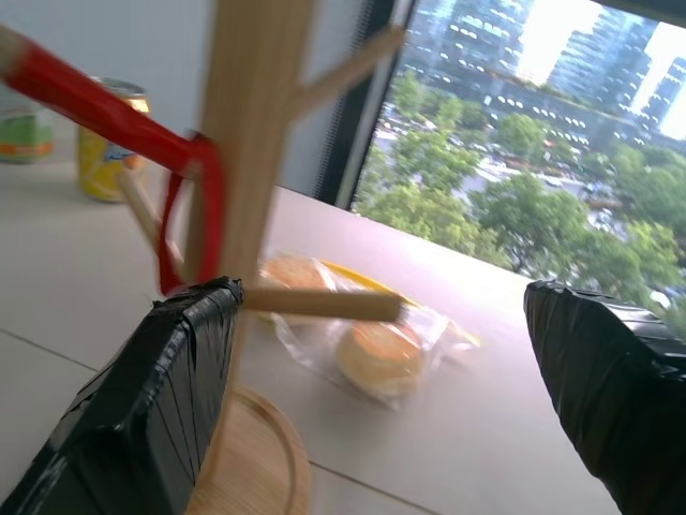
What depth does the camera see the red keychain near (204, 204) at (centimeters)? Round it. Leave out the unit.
15
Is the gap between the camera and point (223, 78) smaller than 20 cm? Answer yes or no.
Yes
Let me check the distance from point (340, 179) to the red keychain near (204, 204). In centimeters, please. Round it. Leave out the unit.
66
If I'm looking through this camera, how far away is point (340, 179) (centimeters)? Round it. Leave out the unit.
80
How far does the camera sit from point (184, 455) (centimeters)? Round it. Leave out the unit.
7
